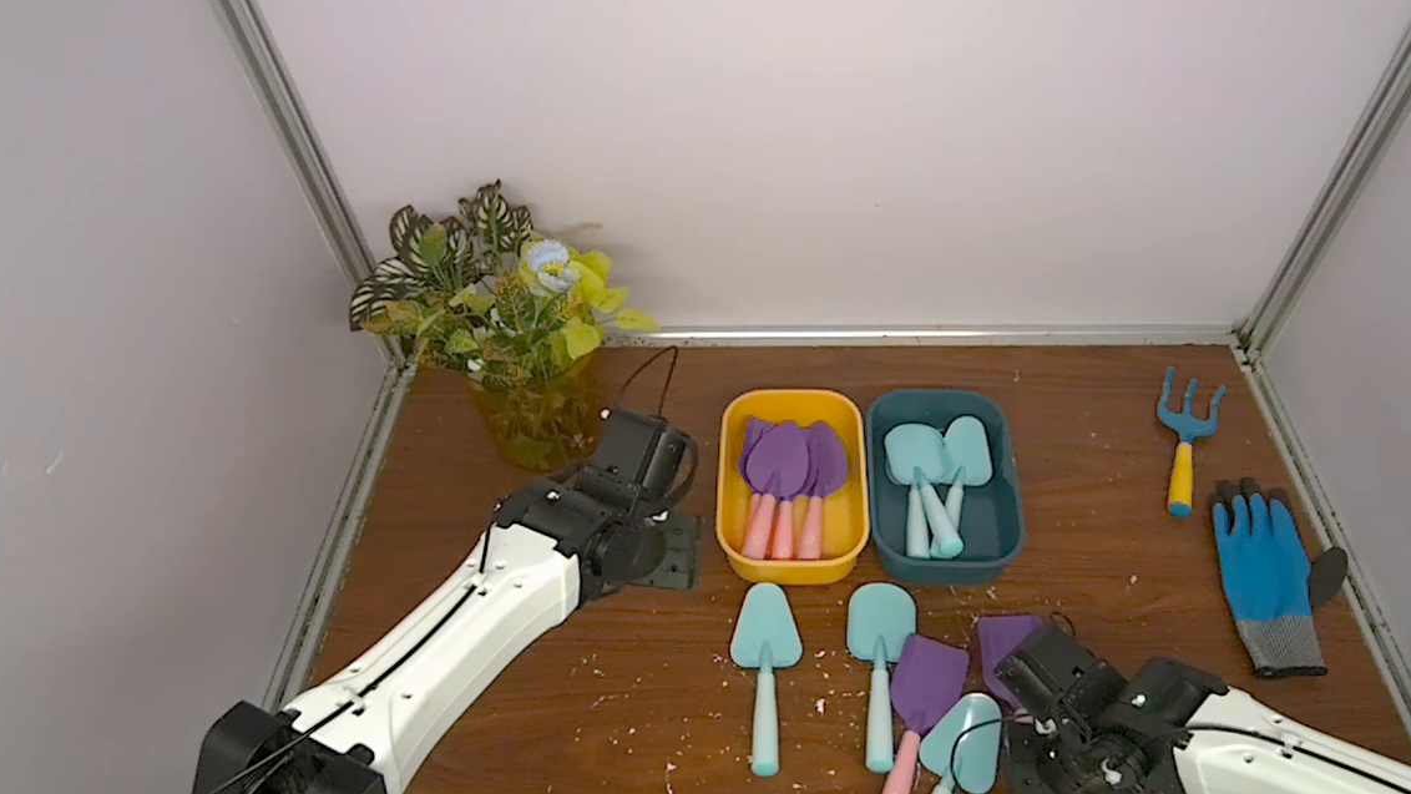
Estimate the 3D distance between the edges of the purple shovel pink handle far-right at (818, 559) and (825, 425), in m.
0.181
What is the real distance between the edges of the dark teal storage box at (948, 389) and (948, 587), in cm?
23.9
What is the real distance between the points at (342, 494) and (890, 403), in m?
0.698
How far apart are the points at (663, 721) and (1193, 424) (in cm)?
73.8
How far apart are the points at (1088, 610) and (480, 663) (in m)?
0.688
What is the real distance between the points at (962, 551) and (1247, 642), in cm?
30.5
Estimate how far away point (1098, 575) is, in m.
1.010
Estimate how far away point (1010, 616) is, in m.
0.977
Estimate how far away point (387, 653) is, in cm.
48.9
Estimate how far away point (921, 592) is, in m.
0.980
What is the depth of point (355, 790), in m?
0.417
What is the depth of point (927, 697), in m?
0.897
